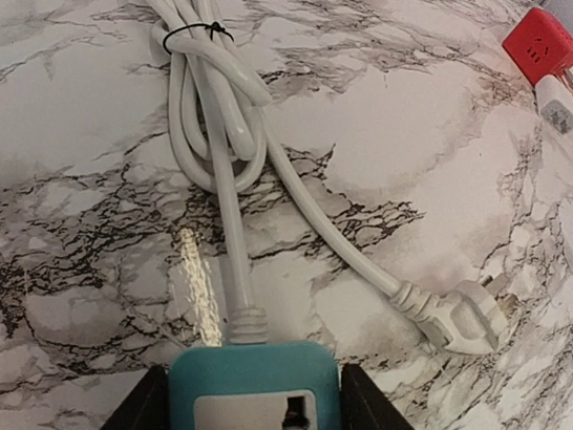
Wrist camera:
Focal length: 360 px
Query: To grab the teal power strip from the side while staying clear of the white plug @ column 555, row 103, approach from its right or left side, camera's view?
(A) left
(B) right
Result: A
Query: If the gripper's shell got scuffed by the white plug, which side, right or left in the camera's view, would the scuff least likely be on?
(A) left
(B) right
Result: A
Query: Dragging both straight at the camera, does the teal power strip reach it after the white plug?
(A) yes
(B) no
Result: B
